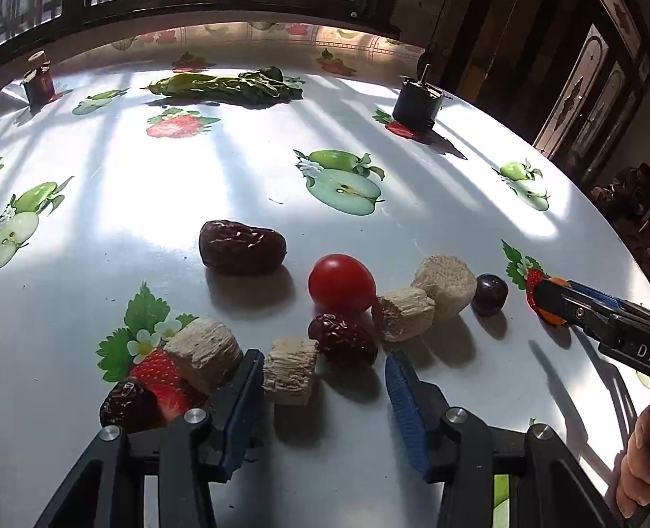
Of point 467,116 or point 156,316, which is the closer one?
point 156,316

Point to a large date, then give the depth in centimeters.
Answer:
(241, 247), 13.8 centimeters

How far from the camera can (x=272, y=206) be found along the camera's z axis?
0.192 meters

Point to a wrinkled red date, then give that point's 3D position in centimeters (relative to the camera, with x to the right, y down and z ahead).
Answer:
[342, 340], at (0.7, 3.2, 12.2)

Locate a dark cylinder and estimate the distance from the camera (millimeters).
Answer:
[418,104], 330 millimeters

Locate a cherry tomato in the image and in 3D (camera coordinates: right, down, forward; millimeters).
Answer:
(342,281), at (8, 8, 132)

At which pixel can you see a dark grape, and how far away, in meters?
(490,293), 0.160 meters

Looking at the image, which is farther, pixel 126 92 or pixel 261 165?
pixel 126 92

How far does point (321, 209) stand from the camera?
0.200 m

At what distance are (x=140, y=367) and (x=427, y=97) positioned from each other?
1.277ft

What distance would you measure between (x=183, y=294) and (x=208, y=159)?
125mm

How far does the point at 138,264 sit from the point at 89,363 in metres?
0.060

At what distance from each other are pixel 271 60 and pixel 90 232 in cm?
46.4

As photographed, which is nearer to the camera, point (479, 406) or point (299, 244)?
point (479, 406)

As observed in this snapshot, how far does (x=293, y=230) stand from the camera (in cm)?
18.2

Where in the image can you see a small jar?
(40, 82)

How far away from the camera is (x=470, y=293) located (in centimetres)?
14.0

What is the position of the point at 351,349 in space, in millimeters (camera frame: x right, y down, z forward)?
(11, 36, 122)

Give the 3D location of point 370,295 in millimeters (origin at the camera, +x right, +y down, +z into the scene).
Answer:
(21, 15, 138)

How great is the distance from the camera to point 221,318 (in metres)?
0.134

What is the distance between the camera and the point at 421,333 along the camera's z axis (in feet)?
0.503

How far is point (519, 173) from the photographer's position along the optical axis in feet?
1.095

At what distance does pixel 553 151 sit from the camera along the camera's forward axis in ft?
6.877
